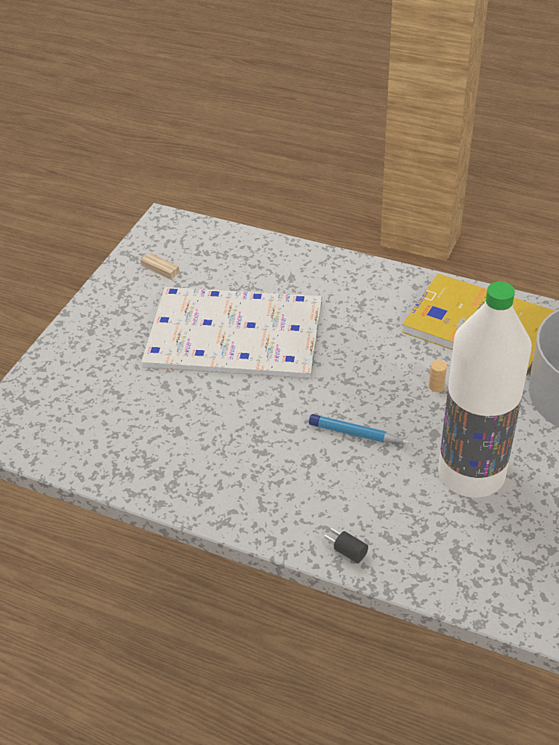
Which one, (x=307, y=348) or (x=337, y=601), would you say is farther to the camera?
(x=337, y=601)

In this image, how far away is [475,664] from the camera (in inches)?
83.39

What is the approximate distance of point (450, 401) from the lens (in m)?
1.227

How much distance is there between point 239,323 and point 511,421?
48.2 cm

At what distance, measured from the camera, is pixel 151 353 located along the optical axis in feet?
4.917

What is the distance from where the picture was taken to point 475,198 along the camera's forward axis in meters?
3.264

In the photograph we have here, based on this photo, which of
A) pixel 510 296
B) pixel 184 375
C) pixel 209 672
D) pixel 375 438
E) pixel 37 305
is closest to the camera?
pixel 510 296

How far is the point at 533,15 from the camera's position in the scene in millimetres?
4132

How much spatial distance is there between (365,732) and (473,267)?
1.489 meters

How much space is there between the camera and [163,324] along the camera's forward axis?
1.544 metres

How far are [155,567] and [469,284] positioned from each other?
109.6 centimetres

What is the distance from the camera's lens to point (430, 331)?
1507 mm

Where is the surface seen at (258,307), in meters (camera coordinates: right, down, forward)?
(-0.032, -0.100, 1.564)

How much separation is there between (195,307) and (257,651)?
908mm

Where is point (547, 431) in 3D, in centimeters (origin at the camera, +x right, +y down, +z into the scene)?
(36.4, 8.0, 138.4)

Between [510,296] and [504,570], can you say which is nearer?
[510,296]

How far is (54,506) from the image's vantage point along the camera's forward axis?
8.013ft

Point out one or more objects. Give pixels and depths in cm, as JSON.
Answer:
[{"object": "bottle", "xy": [484, 396], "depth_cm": 117.7}, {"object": "plug", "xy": [349, 546], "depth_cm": 123.5}]
